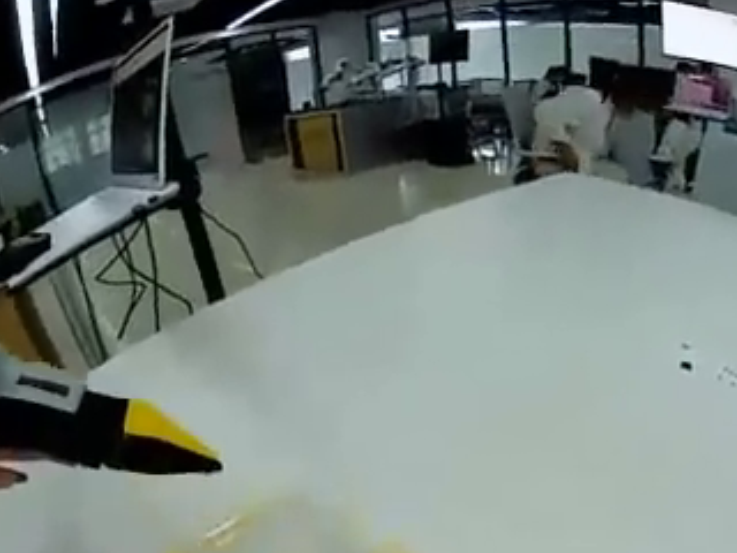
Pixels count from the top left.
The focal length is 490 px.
Can you tell me which is farther away, the spot at pixel 153,132 or the spot at pixel 429,12?
the spot at pixel 429,12
What is the depth value of the spot at pixel 194,77? Round it.
5.1m
Work out how far the spot at pixel 657,314 is from the camera's viewpoint. Round it.
0.4m
How far is the spot at pixel 194,77 from the spot at pixel 70,180? Round it.
1.8m
The spot at pixel 77,111 and the spot at pixel 648,51: which is further from the camera?
the spot at pixel 77,111
What is the distance between the camera and the spot at pixel 70,180? Round it.
4.6m
how far is it the spot at pixel 657,314 to the spot at pixel 648,51
Round it.
4.2m
